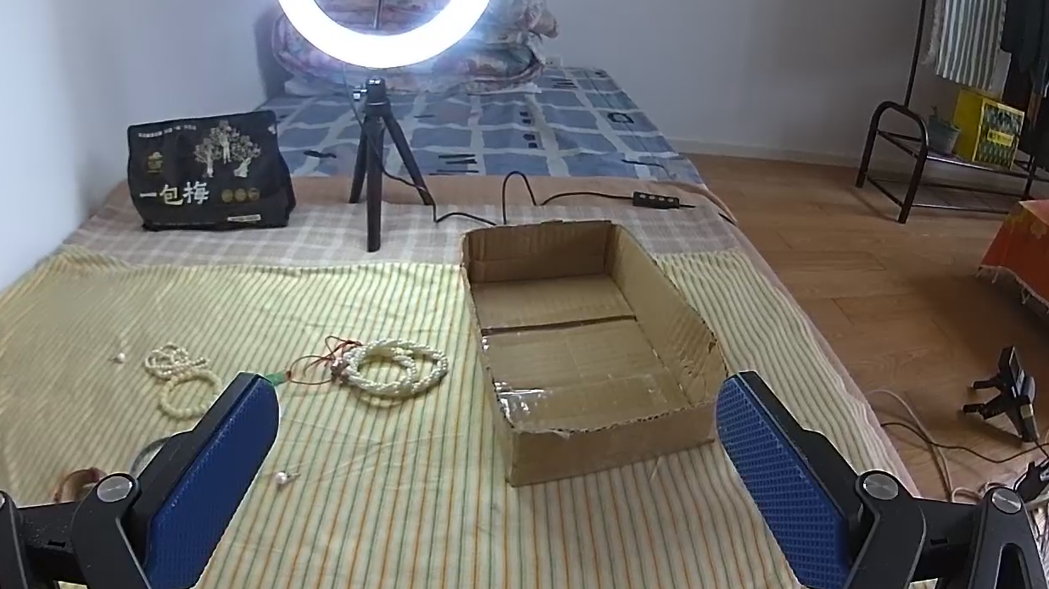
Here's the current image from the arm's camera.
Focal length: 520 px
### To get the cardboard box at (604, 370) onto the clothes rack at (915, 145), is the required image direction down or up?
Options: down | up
up

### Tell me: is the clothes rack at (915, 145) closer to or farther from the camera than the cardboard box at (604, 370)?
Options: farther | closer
farther

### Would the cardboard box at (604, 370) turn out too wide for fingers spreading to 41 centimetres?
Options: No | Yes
No

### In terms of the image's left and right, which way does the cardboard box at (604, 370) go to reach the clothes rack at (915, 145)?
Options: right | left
right

